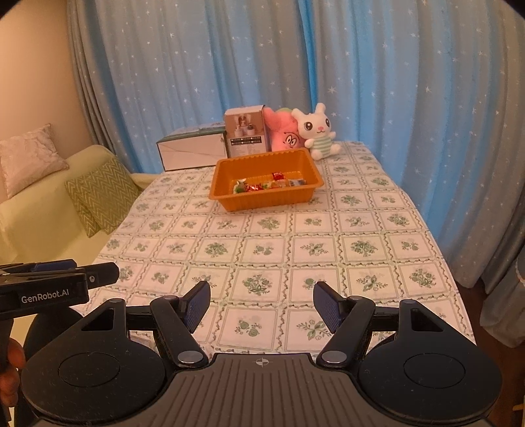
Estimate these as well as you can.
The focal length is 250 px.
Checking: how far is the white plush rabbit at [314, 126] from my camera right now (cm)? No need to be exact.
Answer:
~74 cm.
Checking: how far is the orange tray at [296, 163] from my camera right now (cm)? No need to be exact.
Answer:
~72 cm.
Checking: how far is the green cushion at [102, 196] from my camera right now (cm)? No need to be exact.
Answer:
~122 cm.
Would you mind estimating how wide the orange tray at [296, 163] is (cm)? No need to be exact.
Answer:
~27 cm.
